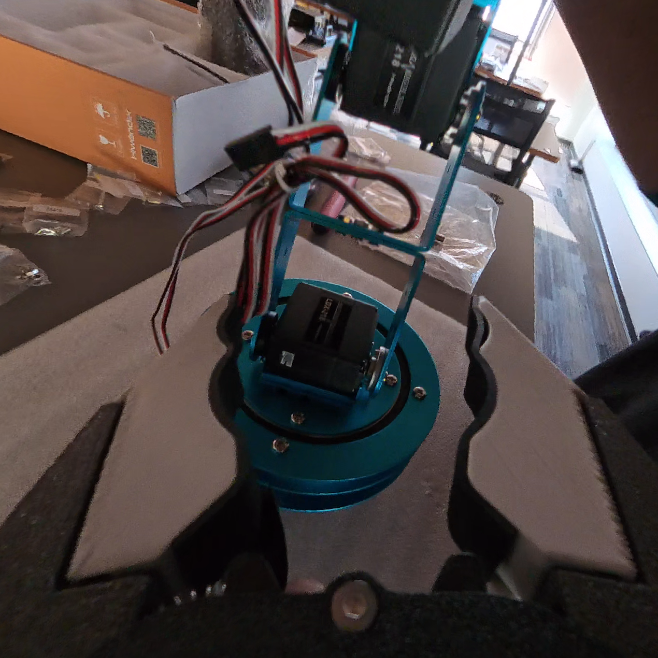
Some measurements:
depth of the point at (404, 549): 21.5 cm
farther one between the point at (39, 436) and the point at (526, 160): The point at (526, 160)
shallower of the point at (229, 299) and the point at (281, 547): The point at (229, 299)
farther from viewpoint the point at (302, 639) vs the point at (98, 321): The point at (98, 321)
